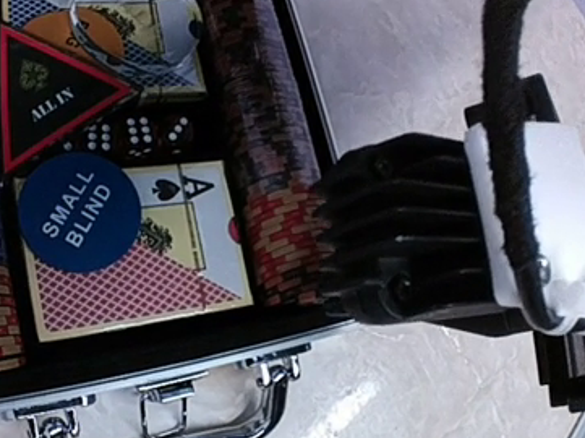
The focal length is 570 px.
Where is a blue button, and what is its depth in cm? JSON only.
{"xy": [78, 201], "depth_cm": 21.4}
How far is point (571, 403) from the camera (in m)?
0.143
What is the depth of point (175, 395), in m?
0.213
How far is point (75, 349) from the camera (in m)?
0.206
